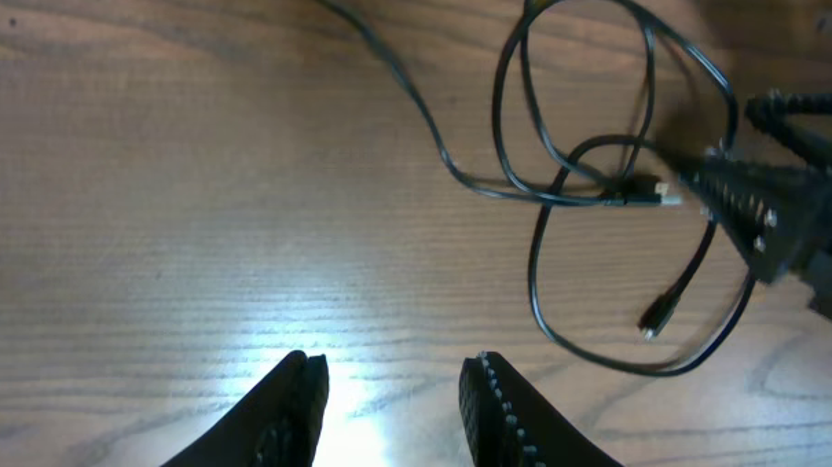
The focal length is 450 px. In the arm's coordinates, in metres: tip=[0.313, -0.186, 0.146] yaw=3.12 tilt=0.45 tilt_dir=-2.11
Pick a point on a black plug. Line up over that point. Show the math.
Black plug: at (656, 316)
Spot straight below the gripper: (326, 263)
Offset right in the image: about 0.217 m
Offset up in the image: about -0.041 m
Image right, in the arm's axes = (cos(yaw), sin(yaw)) = (cos(3.12), sin(3.12)) = (-1.000, 0.022)
Image up, in the arm's axes = (-sin(yaw), cos(yaw)) = (-0.022, -1.000)
Move = offset right * image right + offset up * image up = 0.217 * (-1.000, 0.022) + (-0.041) * (-0.022, -1.000) = (-0.216, 0.046) m
Goal = tip + move = (0.313, -0.186) + (-0.216, 0.046) = (0.097, -0.140) m
Length of the move = sqrt((-0.216)^2 + 0.046^2) = 0.221 m
Already lined up (within 0.02 m)? 0.221 >= 0.02, so no
